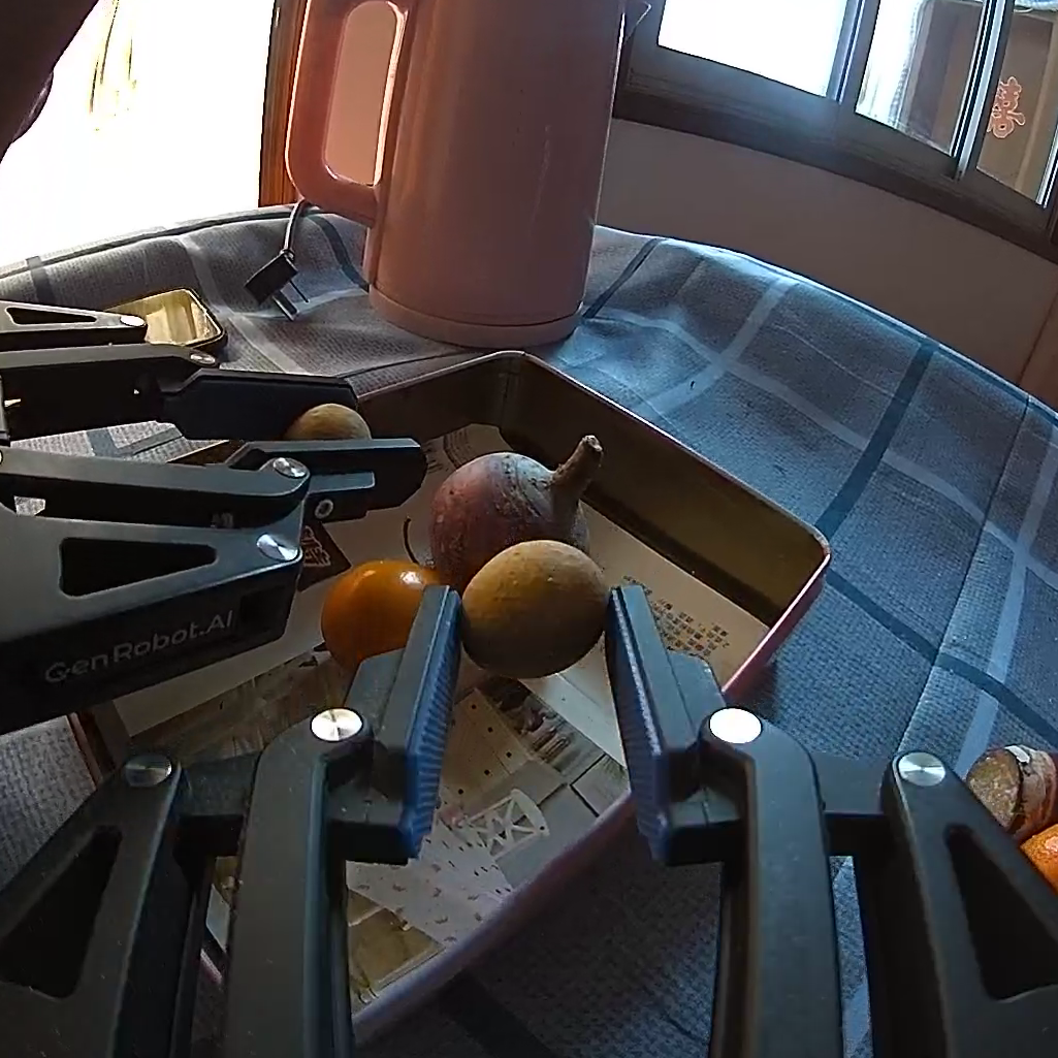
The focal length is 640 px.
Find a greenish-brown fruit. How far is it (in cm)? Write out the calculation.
Position in the image: (534, 611)
Endpoints: (463, 609), (605, 609)
Size in the image = 605 - 463 = 142 px
True size ~ 2.6 cm
Depth = focal length * true size / size in the image = 640 * 2.6 / 142 = 11.7 cm
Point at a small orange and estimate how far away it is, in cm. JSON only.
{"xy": [367, 611], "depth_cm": 15.6}
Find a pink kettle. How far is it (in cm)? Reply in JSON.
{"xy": [482, 201], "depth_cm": 32.7}
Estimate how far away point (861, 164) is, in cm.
119.6
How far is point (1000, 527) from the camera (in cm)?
26.6
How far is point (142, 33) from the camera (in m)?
0.76
